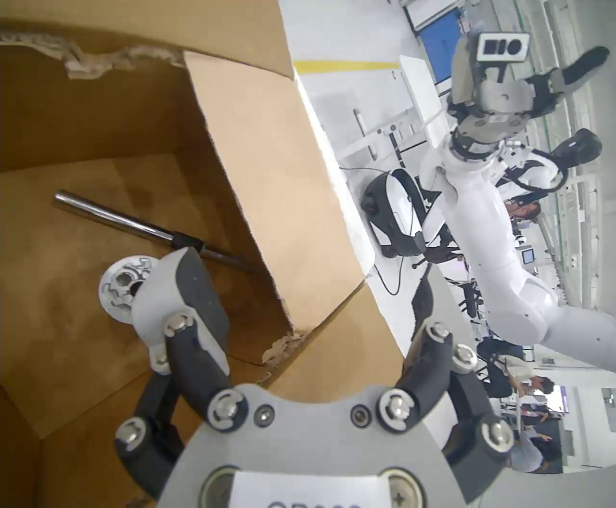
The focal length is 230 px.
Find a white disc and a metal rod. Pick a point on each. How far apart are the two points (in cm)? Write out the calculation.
White disc: pixel (119, 284), depth ≈ 19.9 cm
Metal rod: pixel (111, 217), depth ≈ 21.9 cm
Difference across the image ≈ 6.9 cm
Depth difference = 21.9 - 19.9 = 2.0 cm
Distance = sqrt(difference across the image^2 + depth difference^2) = sqrt(6.9^2 + 2.0^2) = 7.2 cm
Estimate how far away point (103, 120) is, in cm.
17.2
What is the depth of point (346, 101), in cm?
200.1
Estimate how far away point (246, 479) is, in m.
0.051
